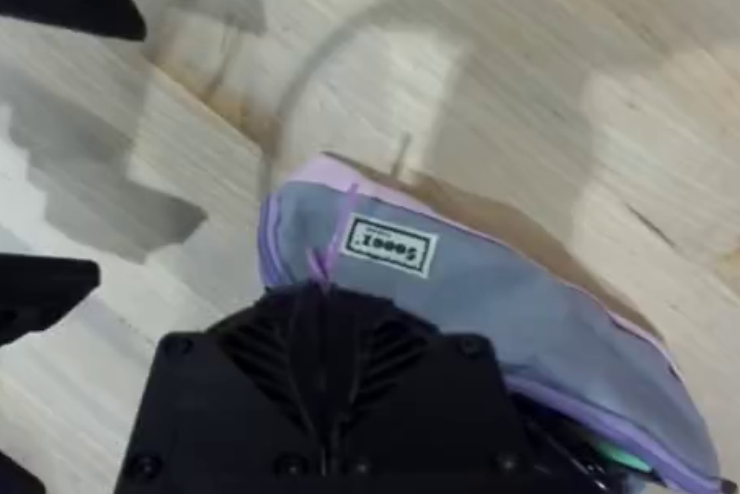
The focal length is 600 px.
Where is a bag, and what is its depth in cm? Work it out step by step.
Location: (525, 324)
Edge pixels: (270, 206), (704, 422)
Apparent size = sqrt((704 - 270)^2 + (422 - 206)^2) = 485 px
Actual size: about 20.2 cm
Depth = focal length * actual size / apparent size = 600 * 20.2 / 485 = 25.0 cm
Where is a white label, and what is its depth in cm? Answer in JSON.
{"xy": [389, 244], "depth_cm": 25.5}
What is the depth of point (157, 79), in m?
0.309
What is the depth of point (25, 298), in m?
0.220
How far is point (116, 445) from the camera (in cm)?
39.1
